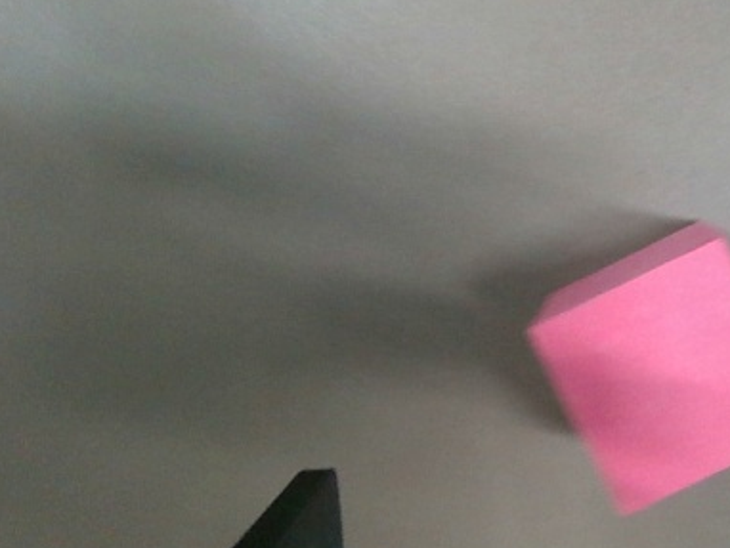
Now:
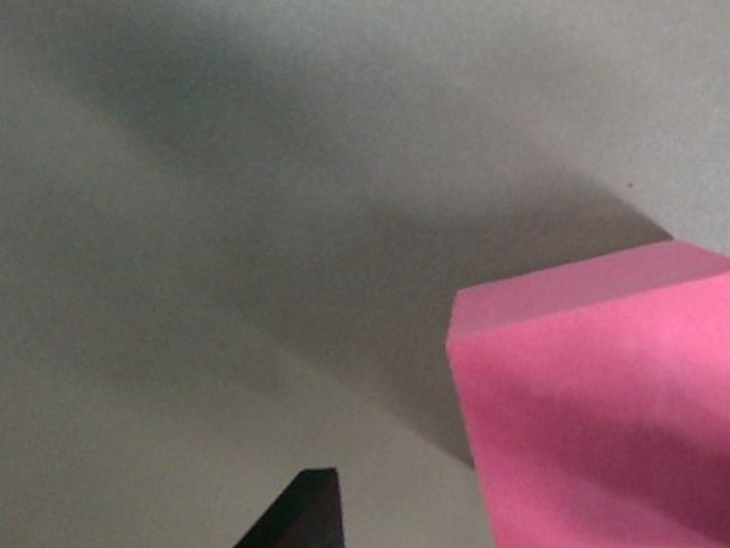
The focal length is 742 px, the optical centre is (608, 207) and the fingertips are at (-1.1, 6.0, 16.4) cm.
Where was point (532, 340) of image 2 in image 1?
[585, 317]
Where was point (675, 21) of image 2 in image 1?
[637, 45]
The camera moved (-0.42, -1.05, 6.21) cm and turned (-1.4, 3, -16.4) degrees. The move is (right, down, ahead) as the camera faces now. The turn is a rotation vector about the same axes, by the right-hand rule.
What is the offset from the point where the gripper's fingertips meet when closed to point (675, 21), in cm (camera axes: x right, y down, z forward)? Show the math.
Match in image 1: (637, 45)
Lens distortion: small
Corrected for the turn = (637, 45) rotated by (1.4, -3, 16.4) degrees = (646, 36)
Shift in x = 646 − 675 = -29 px
Pixels from centre = 646 − 608 = 38 px
Depth = (focal length × move right − pixels from centre × move ahead) / shift = (742 × (-0.42) − 38 × 6.21) / (-29) = (-311.64 − 235.98) / (-29) = -547.62 / (-29) = 18.9 cm
Right of the camera = (x − centre x) × depth / focal length = (675 − 608) × 18.9 / 742 = 1.7 cm
Down from the camera = (y − centre y) × depth / focal length = (21 − 207) × 18.9 / 742 = -4.7 cm
From the fingertips = (right, down, depth) − fingertips = (1.7, -4.7, 18.9) − (-1.1, 6.0, 16.4) = (2.8, -10.7, 2.5) cm
Is that point where the fingertips would close? no
